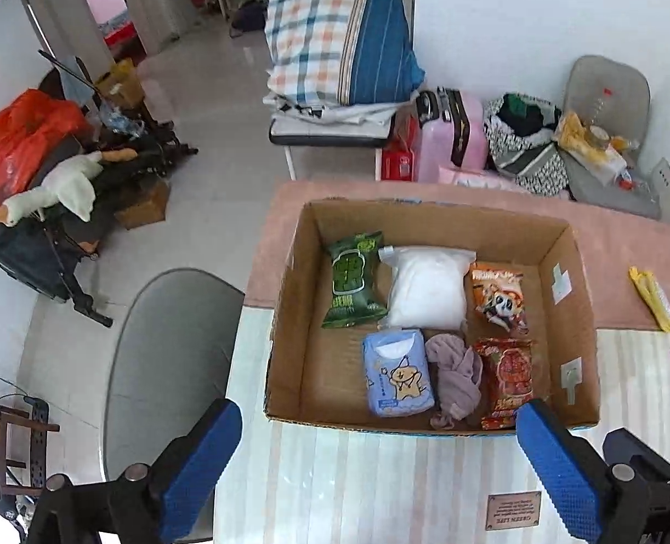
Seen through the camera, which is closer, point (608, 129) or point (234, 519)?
point (234, 519)

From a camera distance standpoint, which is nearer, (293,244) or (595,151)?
(293,244)

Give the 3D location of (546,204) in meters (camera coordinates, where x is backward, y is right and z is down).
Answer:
(-0.484, 0.355, -0.125)

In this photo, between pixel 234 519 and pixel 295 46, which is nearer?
pixel 234 519

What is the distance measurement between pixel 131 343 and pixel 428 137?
95.8cm

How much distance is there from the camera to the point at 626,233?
438 mm

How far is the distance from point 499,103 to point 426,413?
1118mm

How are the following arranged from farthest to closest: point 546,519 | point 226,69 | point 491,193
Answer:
point 226,69 > point 491,193 > point 546,519

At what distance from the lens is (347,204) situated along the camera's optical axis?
389 millimetres

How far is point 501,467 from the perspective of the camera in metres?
0.317

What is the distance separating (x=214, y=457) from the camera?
0.091 meters

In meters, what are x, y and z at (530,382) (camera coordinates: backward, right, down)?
(-0.320, 0.220, 0.124)

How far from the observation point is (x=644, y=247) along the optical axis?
1.374 ft

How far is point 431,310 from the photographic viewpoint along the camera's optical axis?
0.372 metres

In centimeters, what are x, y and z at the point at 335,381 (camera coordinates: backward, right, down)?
(-39.4, -0.1, 13.3)

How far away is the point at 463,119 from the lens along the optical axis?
36.56 inches

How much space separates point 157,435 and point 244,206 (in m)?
1.292

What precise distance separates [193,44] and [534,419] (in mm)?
4236

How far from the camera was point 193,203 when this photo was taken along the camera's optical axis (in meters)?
1.583

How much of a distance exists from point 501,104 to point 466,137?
27.4 centimetres

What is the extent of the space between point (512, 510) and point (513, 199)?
473 millimetres

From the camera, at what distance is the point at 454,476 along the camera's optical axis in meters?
0.322

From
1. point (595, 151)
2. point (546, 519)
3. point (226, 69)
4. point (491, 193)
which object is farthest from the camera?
point (226, 69)
